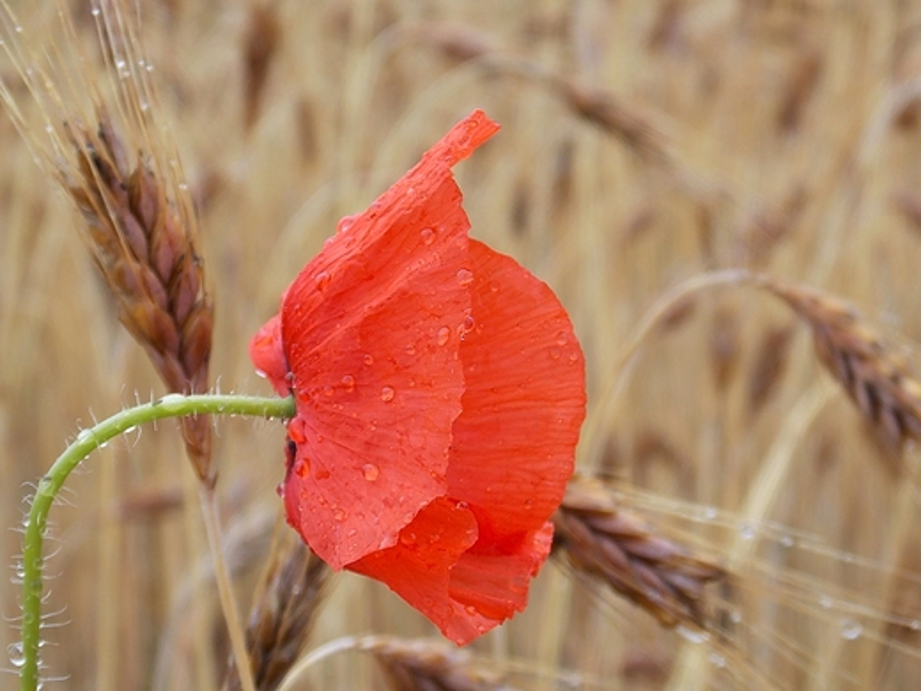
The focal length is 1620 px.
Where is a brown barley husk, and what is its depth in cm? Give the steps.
Location: (633, 557)
Opposite edges: (562, 504), (711, 622)
Span in the image = sqrt((711 - 562)^2 + (622 - 504)^2) = 190 px
Physical span ≈ 3.4 cm
Distance from the camera = focal length * physical span / span in the image = 1620 * 3.4 / 190 = 29.0 cm
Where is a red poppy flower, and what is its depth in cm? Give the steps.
Location: (425, 399)
Opposite edges: (404, 176), (452, 638)
Span in the image = sqrt((452 - 404)^2 + (638 - 176)^2) = 464 px
Physical span ≈ 6.2 cm
Distance from the camera = focal length * physical span / span in the image = 1620 * 6.2 / 464 = 21.6 cm
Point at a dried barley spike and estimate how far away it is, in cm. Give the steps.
Location: (146, 264)
Opposite edges: (100, 108), (209, 477)
Span in the image = sqrt((209 - 100)^2 + (477 - 108)^2) = 385 px
Physical span ≈ 5.5 cm
Distance from the camera = focal length * physical span / span in the image = 1620 * 5.5 / 385 = 23.1 cm
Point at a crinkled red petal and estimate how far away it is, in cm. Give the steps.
Location: (381, 360)
Opposite edges: (335, 566), (477, 112)
Span in the image = sqrt((477 - 335)^2 + (566 - 112)^2) = 476 px
Physical span ≈ 6.3 cm
Distance from the camera = focal length * physical span / span in the image = 1620 * 6.3 / 476 = 21.4 cm
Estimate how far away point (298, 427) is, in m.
0.22
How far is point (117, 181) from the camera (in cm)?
23.5
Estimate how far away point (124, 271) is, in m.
0.23
